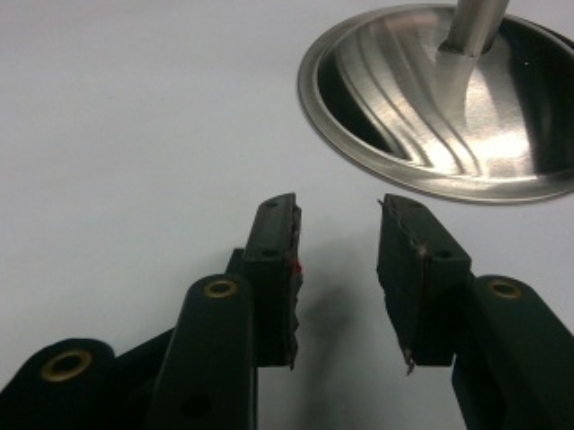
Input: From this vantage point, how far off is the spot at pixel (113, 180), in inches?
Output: 6.1
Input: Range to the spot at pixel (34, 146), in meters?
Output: 0.170
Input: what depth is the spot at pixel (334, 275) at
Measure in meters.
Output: 0.125
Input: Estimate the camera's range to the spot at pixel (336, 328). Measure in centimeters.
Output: 11.5
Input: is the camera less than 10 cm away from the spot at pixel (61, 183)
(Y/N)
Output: N
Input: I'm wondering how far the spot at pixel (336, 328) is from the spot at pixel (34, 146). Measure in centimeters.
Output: 14.8
